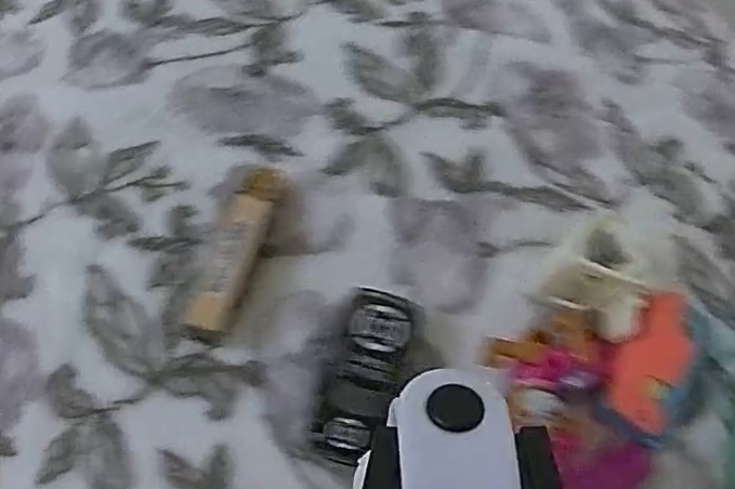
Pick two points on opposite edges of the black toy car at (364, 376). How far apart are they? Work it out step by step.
Real span ≈ 7.1 cm
Edge pixels: (339, 461), (389, 294)
Span in the image = √((389 − 339)² + (461 − 294)²) = 174 px
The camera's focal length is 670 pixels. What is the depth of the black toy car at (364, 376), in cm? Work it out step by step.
Distance from the camera = focal length × real span ÷ span in the image = 670 × 7.1 ÷ 174 = 27.3 cm
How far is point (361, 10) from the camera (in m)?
0.37
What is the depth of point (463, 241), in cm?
31.7
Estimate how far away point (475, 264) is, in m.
0.32
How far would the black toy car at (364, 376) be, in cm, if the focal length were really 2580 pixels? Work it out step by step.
Distance from the camera = focal length × real span ÷ span in the image = 2580 × 7.1 ÷ 174 = 105.3 cm
